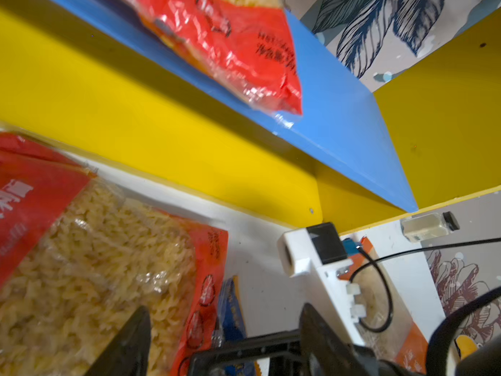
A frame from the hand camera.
What is the blue board at [348, 132]'s position relative to the fingertips, in the tool frame? Roughly is fine. Answer in a sentence.

Shift 134mm right, 8mm up and 192mm forward.

Do you see a red bag anywhere?

Yes

